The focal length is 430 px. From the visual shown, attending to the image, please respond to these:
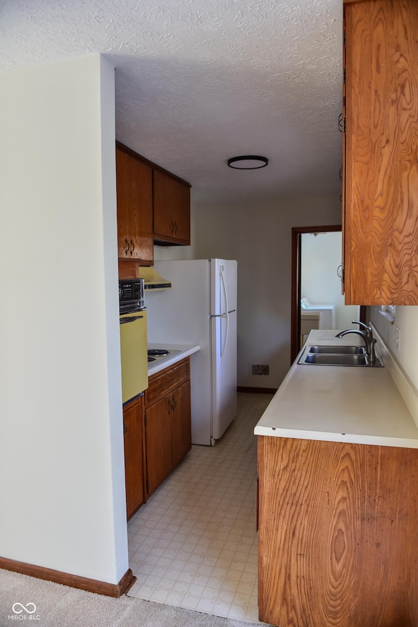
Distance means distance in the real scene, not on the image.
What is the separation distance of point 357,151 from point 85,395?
1.42 m

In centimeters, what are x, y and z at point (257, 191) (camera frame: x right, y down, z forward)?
(48, -122, 428)

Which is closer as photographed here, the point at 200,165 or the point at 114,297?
the point at 114,297

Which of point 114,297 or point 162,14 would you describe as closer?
point 162,14

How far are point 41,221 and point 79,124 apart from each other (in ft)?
1.43

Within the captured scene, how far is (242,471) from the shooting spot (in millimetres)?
3154

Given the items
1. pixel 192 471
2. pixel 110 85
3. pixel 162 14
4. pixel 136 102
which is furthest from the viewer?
pixel 192 471

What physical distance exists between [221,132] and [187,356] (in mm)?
1676

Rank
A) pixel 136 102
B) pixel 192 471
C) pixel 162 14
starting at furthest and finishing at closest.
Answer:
pixel 192 471 → pixel 136 102 → pixel 162 14

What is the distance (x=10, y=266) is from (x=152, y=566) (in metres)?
1.60

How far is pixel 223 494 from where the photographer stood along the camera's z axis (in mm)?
2840

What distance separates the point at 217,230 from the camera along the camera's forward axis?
202 inches

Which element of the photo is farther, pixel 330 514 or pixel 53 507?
pixel 53 507

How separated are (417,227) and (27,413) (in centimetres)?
176

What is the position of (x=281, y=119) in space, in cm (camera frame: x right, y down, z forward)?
(40, -107, 239)

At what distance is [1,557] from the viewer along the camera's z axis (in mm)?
2074

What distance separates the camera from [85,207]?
5.83ft

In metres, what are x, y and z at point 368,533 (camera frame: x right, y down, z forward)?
(0.59, 0.82, 1.60)

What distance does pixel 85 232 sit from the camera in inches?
70.6

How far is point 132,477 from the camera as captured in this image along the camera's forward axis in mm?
2486

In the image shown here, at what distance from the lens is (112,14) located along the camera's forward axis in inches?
56.0

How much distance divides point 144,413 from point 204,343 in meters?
1.11

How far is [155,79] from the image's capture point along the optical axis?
74.0 inches
